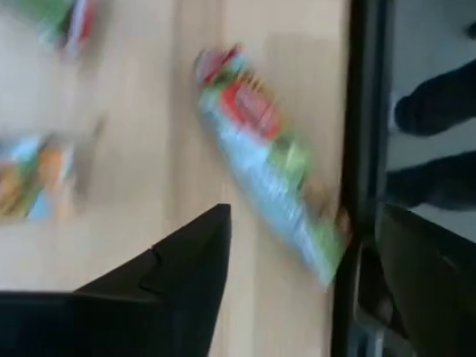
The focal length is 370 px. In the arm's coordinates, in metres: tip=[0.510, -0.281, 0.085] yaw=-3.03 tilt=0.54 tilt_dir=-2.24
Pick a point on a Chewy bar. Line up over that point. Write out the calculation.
Chewy bar: at (264, 151)
Where the gripper would land: (216, 196)
Offset right in the image ≈ 0.018 m
Offset up in the image ≈ 0.023 m
Image right, in the arm's axes = (cos(yaw), sin(yaw)) = (cos(-3.03), sin(-3.03)) = (-0.994, -0.111)
Image up, in the arm's axes = (-sin(yaw), cos(yaw)) = (0.111, -0.994)
Move = offset right × image right + offset up × image up = 0.018 × (-0.994, -0.111) + 0.023 × (0.111, -0.994) = (-0.015, -0.025) m
Goal = tip + move = (0.510, -0.281) + (-0.015, -0.025) = (0.495, -0.306) m
Length of the move = √((-0.015)² + (-0.025)²) = 0.029 m
Already lined up (within 0.02 m)? 0.029 ≥ 0.02, so no
